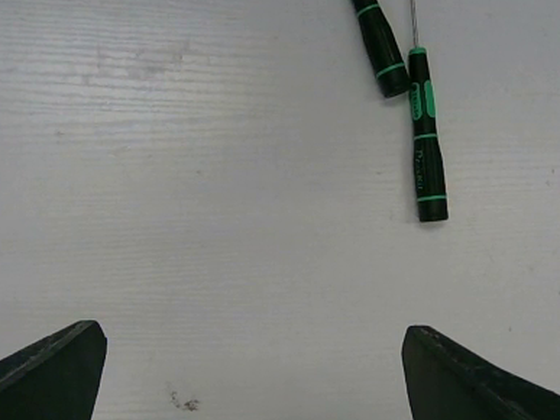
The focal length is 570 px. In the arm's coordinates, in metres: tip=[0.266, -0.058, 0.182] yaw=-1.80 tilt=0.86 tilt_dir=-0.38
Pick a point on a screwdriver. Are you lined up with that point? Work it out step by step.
Screwdriver: pixel (429, 161)
Spot straight below the gripper: (215, 291)
Gap right in the picture ≈ 0.118 m
Gap up in the picture ≈ 0.072 m
Picture right, in the arm's axes = (cos(yaw), sin(yaw)) = (cos(-1.80), sin(-1.80)) = (-0.227, -0.974)
Picture up, in the arm's axes = (-sin(yaw), cos(yaw)) = (0.974, -0.227)
Move = gap right × picture right + gap up × picture up = 0.118 × (-0.227, -0.974) + 0.072 × (0.974, -0.227) = (0.043, -0.131) m
New position = tip + move = (0.266, -0.058) + (0.043, -0.131) = (0.309, -0.189) m
Length of the move = √(0.043² + (-0.131)²) = 0.138 m
Lined up (within 0.02 m)? 0.138 ≥ 0.02, so no
